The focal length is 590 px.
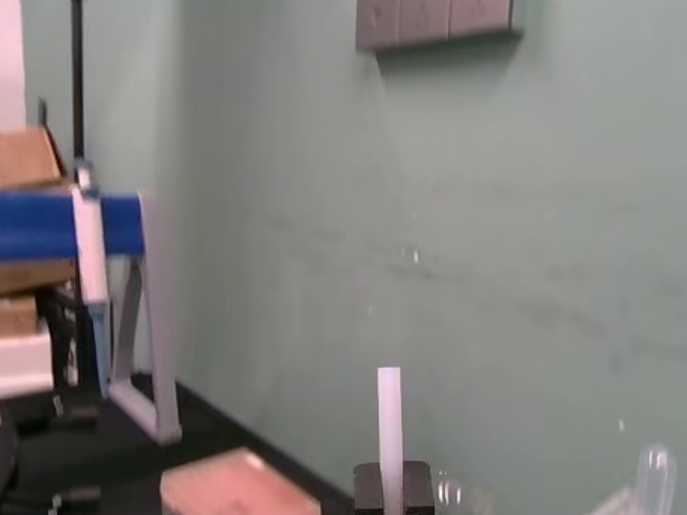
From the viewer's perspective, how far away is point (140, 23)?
1497mm

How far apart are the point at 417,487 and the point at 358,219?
79.1 cm

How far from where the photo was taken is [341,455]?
3.330 ft

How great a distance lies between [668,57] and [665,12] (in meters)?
0.044

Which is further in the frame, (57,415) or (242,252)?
(242,252)

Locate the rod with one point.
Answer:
(390, 430)

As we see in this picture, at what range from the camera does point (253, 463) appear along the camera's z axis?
0.521m

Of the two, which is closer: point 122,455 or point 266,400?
point 122,455

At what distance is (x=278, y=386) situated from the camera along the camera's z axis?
3.766ft

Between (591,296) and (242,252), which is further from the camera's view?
(242,252)

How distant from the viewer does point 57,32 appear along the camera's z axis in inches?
79.75

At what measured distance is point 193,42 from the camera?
130.1cm

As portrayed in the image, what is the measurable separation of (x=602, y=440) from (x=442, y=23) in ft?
1.760

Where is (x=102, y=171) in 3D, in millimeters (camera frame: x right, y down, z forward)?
(-716, -255, 1777)

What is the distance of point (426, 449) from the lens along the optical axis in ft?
2.831

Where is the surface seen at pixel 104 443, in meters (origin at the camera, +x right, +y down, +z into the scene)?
(-0.265, 0.207, 0.656)

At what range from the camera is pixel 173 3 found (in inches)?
53.36

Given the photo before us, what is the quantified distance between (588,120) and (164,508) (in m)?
0.571
